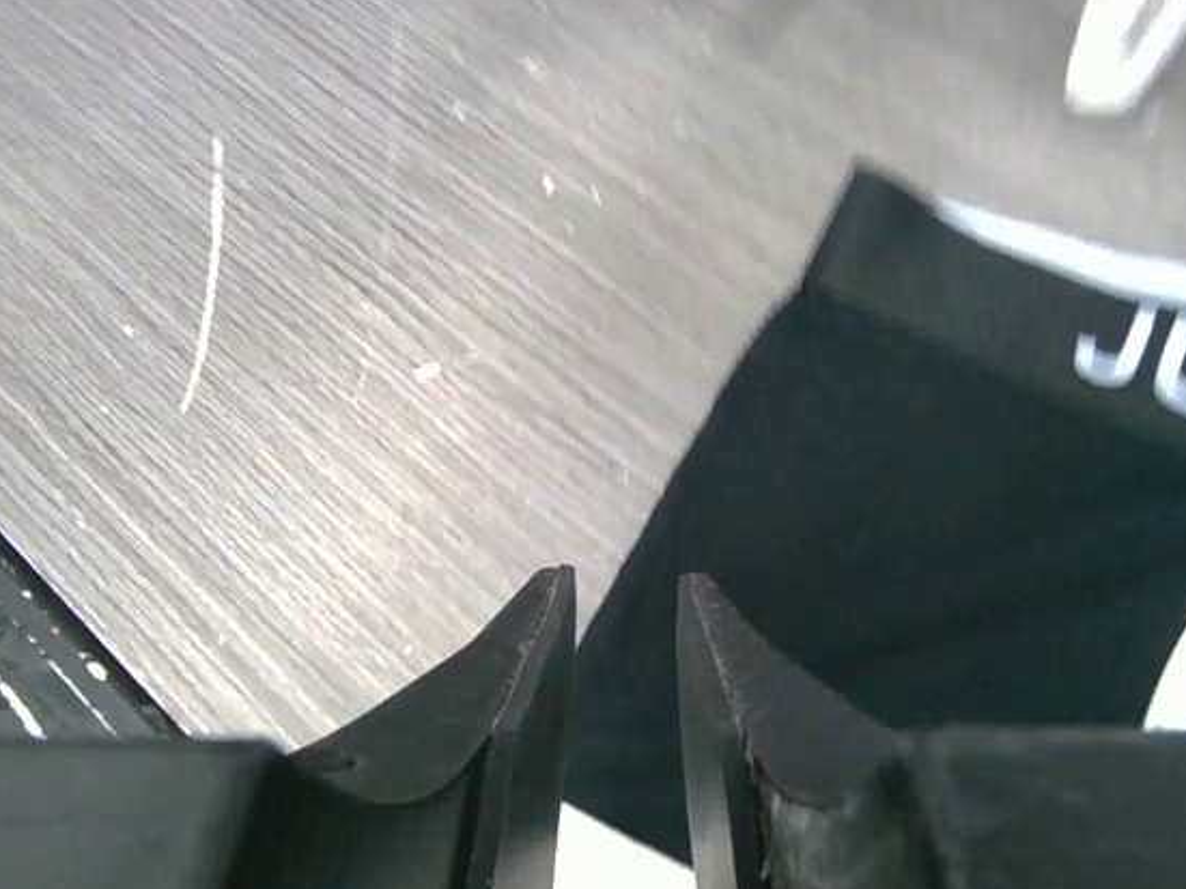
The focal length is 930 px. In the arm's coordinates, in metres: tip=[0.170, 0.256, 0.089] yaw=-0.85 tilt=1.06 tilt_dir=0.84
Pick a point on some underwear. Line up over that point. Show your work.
Underwear: pixel (1090, 485)
Where the gripper would land: (687, 611)
Gap right in the image ≈ 0.090 m
Gap up in the image ≈ 0.026 m
Image right, in the arm's axes = (cos(yaw), sin(yaw)) = (cos(-0.85), sin(-0.85)) = (0.660, -0.751)
Image up, in the arm's axes = (-sin(yaw), cos(yaw)) = (0.751, 0.660)
Move = gap right × image right + gap up × image up = 0.090 × (0.660, -0.751) + 0.026 × (0.751, 0.660) = (0.079, -0.050) m
New position = tip + move = (0.170, 0.256) + (0.079, -0.050) = (0.249, 0.206) m
Distance to move = √(0.079² + (-0.050)²) = 0.093 m
Already lined up (within 0.02 m)? 0.093 ≥ 0.02, so no
